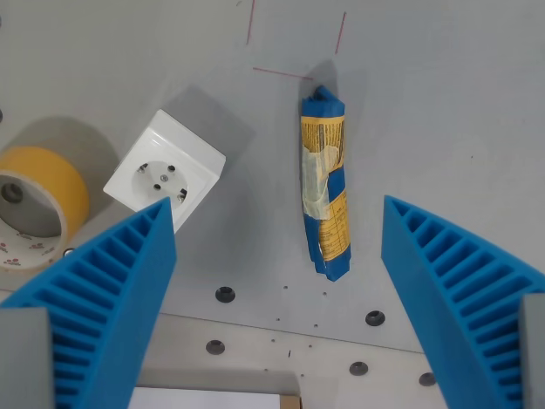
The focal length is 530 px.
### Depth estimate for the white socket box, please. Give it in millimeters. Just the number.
391

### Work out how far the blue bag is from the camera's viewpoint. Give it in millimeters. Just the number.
397

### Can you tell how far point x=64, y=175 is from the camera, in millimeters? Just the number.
409

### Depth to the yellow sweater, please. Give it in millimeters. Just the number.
Not in frame.

